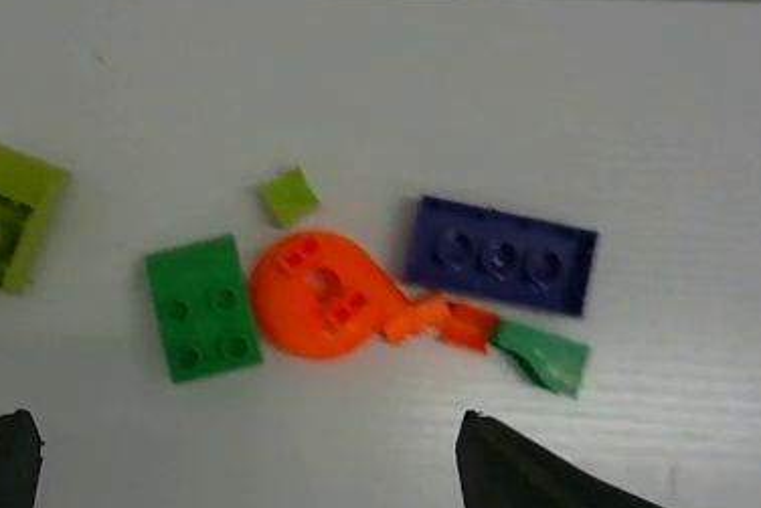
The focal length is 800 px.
If this photo were mirrored horizontally, which would appear on the right, the green brick at 199,286 or the lime green lego at 1,199?
the lime green lego
If the green brick at 199,286 and the lime green lego at 1,199 were both pushed rightward across the camera's view, which of the green brick at 199,286 or the lime green lego at 1,199 would be in the lead?
the green brick
